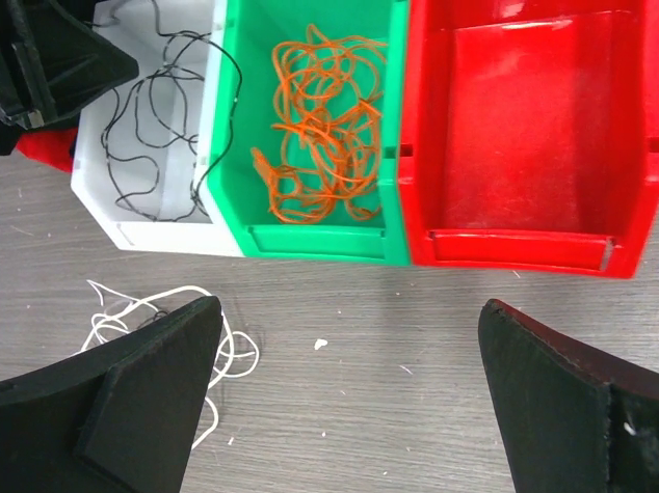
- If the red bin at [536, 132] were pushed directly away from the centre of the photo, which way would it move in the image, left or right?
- Right
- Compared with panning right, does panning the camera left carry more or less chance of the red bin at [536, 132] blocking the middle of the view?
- Less
